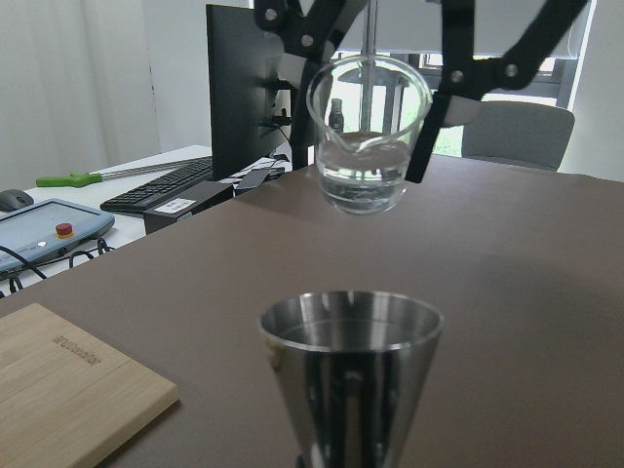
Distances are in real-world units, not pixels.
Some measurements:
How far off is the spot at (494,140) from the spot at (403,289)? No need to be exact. 1653 mm
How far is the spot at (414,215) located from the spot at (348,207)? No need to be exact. 603 mm
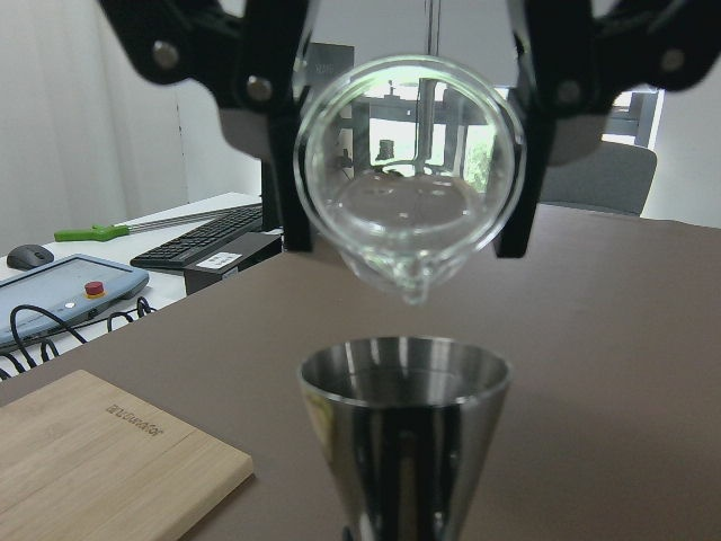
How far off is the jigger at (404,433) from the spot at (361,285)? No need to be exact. 675 mm
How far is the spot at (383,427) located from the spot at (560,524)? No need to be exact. 347 mm
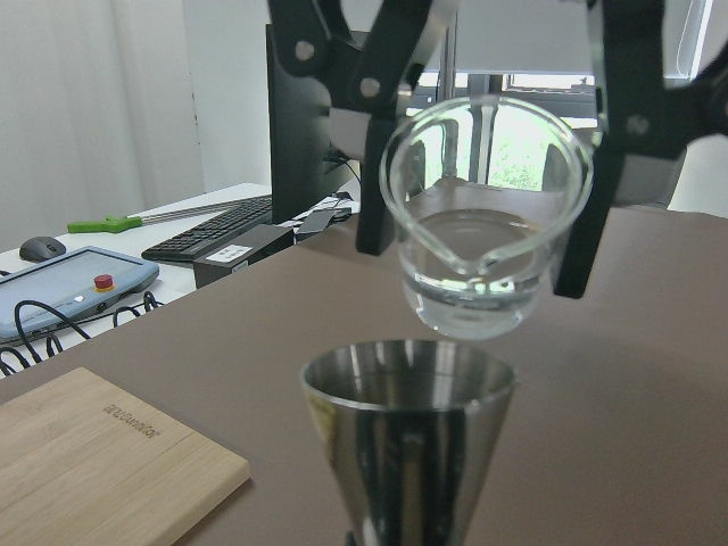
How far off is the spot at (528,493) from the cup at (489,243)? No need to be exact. 341 mm
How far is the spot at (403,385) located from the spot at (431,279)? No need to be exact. 29 mm
